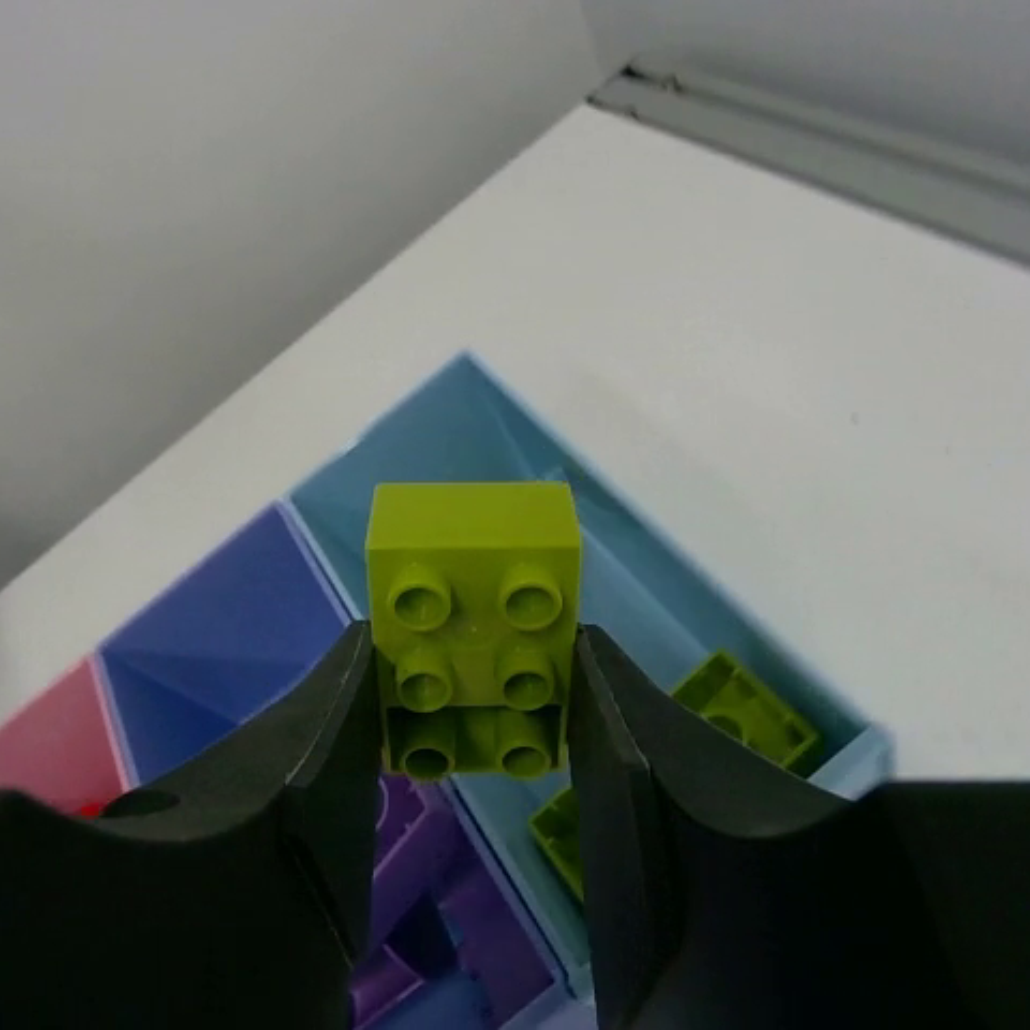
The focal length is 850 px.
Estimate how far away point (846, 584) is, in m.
0.247
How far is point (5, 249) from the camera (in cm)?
43.0
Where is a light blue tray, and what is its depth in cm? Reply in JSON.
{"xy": [460, 430], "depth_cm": 27.4}
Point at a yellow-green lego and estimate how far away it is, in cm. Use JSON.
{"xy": [473, 563], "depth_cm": 12.0}
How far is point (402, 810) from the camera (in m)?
0.182
